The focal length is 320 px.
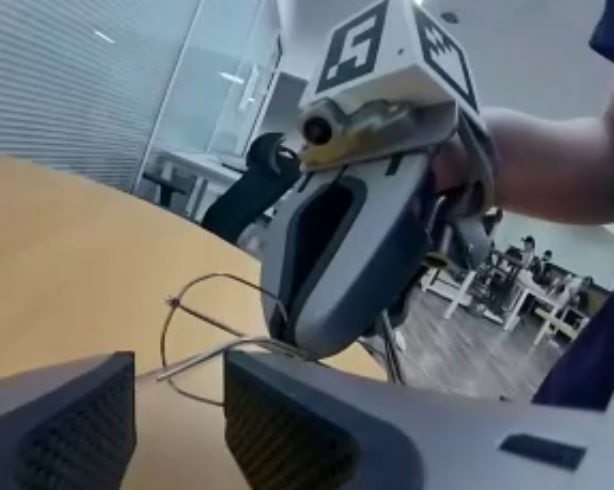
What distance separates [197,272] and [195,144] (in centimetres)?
193.0

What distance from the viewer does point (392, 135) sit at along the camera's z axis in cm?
16.9

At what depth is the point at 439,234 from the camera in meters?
0.194

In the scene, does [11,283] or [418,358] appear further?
[418,358]

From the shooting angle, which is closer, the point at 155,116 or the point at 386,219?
the point at 386,219

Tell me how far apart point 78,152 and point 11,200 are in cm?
75.3

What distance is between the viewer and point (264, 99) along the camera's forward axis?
3.823m

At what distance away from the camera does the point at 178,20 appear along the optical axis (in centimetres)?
115.4

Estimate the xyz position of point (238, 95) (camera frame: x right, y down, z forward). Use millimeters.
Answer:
(-536, -1309, 2607)

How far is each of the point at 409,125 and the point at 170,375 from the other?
24.9 centimetres

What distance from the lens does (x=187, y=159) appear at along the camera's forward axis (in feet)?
5.147

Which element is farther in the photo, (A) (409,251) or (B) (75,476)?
(A) (409,251)

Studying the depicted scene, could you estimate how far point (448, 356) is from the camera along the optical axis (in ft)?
9.532

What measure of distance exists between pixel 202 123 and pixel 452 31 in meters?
2.795

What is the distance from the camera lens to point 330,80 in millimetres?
187

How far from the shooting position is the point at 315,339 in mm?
130

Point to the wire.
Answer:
(193, 319)

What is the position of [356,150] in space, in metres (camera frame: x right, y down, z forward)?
(0.029, -0.052, 0.185)
